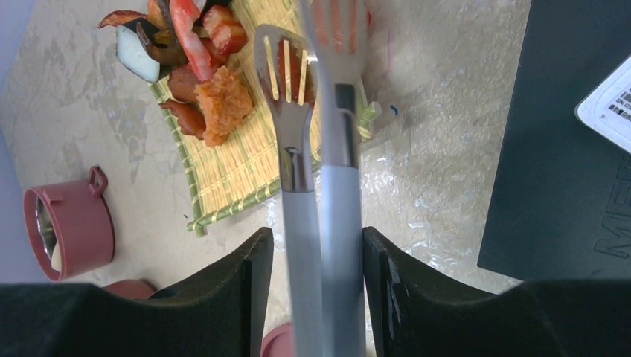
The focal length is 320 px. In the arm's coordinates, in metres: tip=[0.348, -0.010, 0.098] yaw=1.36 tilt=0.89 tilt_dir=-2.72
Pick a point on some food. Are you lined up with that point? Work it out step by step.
Food: at (224, 98)
Spot straight below the gripper: (317, 240)
Offset right in the image ~ -0.123 m
Offset up in the image ~ 0.077 m
Image right, in the arm's axes = (cos(yaw), sin(yaw)) = (cos(1.36), sin(1.36)) = (0.209, 0.978)
Image up, in the arm's axes = (-sin(yaw), cos(yaw)) = (-0.978, 0.209)
Move = offset right * image right + offset up * image up = -0.123 * (0.209, 0.978) + 0.077 * (-0.978, 0.209) = (-0.101, -0.104) m
Target = tip + move = (0.348, -0.010) + (-0.101, -0.104) = (0.247, -0.114) m
Length of the move = sqrt((-0.101)**2 + (-0.104)**2) = 0.145 m
Lined up (within 0.02 m)? 0.145 >= 0.02, so no
